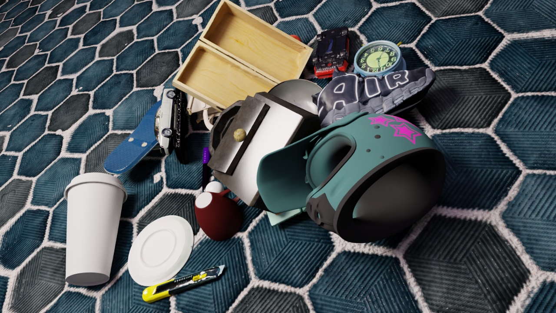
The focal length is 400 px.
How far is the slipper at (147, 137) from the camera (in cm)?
102.9
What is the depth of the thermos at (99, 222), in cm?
86.5
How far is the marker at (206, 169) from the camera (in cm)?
91.9
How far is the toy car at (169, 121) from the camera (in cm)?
96.7
